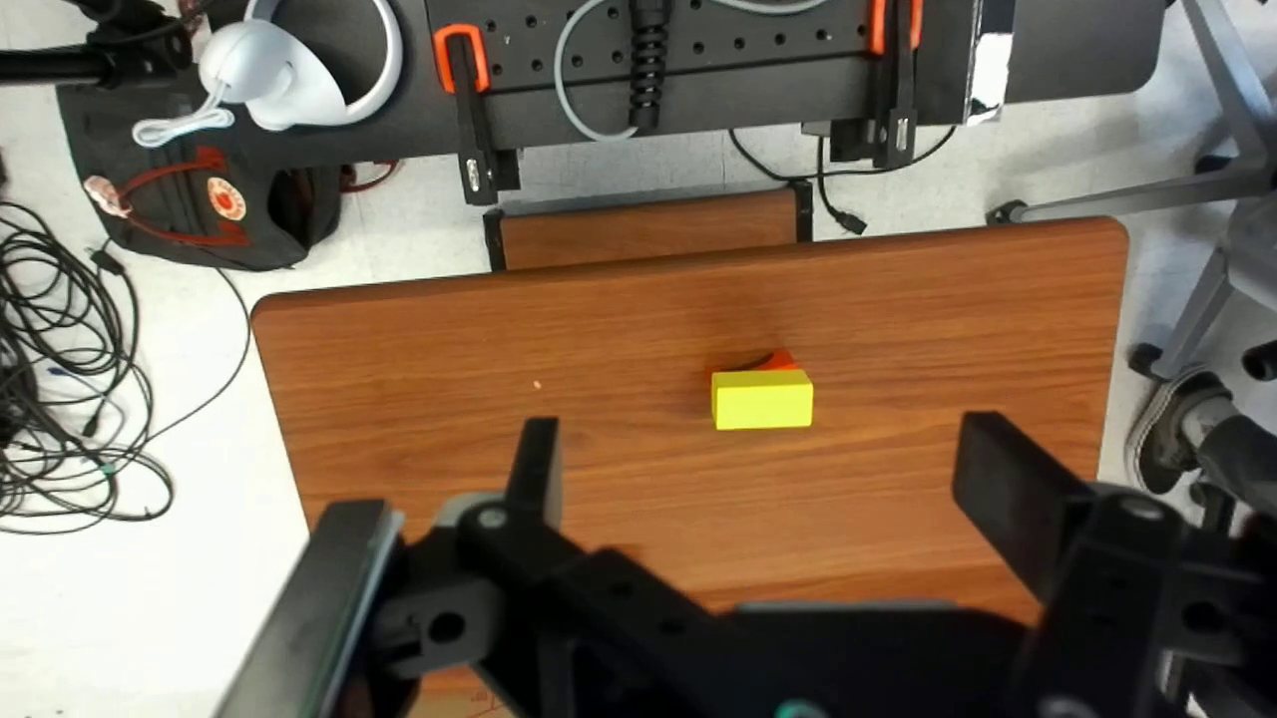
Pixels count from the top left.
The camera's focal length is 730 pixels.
Q: Before I go further, how long is the yellow block seen at (763,401)? [inches]
A: 2.5
Q: Does the yellow block seen at (763,401) measure less than 3 inches from side to side?
A: yes
Q: Depth estimate for the yellow block seen at (763,401), please. [inches]
A: 18.2
